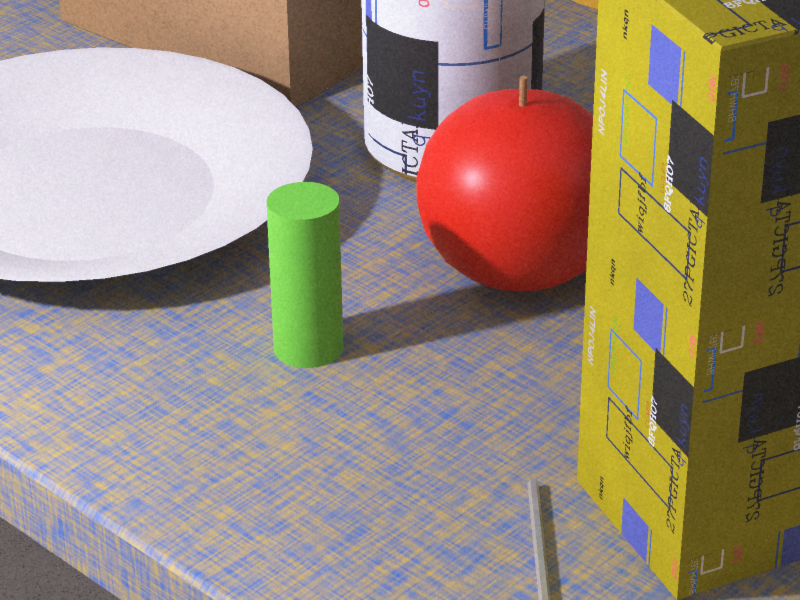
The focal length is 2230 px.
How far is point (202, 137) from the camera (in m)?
0.834
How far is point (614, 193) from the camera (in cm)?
60.1
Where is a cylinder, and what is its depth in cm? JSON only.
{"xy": [305, 274], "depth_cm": 70.2}
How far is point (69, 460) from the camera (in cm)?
68.3
